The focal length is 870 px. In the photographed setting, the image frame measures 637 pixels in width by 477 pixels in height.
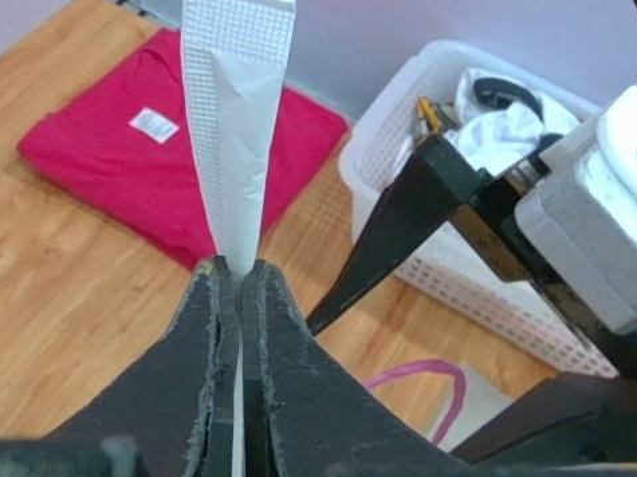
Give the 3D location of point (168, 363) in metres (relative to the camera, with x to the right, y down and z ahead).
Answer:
(-0.017, 0.014, 0.099)

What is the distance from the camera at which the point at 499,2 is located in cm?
82.7

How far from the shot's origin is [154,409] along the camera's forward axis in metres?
0.085

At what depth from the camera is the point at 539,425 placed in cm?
31.2

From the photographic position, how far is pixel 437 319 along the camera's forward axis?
2.513 ft

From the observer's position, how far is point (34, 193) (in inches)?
28.84

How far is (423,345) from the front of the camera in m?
0.745

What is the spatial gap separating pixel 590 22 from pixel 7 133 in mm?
543

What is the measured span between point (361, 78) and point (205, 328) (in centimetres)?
85.4

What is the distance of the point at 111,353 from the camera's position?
2.163 ft

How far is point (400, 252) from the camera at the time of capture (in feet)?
1.005

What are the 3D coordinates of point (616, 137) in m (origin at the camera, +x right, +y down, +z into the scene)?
(0.078, -0.027, 0.235)

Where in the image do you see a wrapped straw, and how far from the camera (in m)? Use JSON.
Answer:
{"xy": [236, 121], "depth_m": 0.131}

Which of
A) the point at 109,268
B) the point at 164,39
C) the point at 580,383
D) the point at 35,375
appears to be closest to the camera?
the point at 580,383

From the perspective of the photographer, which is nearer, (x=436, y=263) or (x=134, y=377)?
(x=134, y=377)

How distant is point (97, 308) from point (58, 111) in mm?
207

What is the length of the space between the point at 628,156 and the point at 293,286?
0.528m

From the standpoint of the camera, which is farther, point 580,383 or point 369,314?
point 369,314
